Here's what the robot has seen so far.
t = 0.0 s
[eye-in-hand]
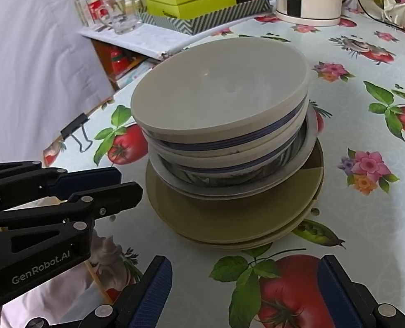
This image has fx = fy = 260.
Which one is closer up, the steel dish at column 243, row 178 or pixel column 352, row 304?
pixel column 352, row 304
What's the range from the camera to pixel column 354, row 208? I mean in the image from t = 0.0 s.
roughly 18.2cm
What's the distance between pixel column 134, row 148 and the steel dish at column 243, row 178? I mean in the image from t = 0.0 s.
roughly 17.7cm
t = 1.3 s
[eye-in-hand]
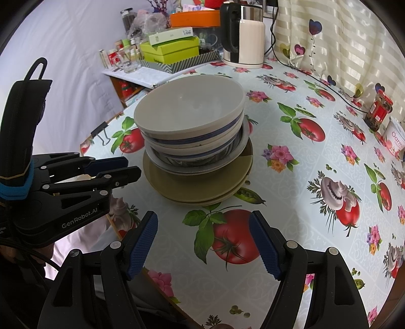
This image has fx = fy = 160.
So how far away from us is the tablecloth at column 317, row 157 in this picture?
roughly 21.2cm
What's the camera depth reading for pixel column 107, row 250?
roughly 6.5cm
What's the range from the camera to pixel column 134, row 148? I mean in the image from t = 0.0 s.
roughly 28.8cm
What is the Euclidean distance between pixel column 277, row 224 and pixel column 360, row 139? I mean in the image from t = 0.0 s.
roughly 14.8cm
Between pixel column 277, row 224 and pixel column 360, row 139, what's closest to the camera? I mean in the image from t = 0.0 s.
pixel column 277, row 224
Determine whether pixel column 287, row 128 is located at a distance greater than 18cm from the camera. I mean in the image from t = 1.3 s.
yes
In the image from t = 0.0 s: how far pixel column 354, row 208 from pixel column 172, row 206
roughly 14.8cm
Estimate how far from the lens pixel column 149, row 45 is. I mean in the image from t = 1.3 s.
roughly 42.9cm
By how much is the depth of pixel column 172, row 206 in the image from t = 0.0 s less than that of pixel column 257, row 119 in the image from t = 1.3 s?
8.0cm
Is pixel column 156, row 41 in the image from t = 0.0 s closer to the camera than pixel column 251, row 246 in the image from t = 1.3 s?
no
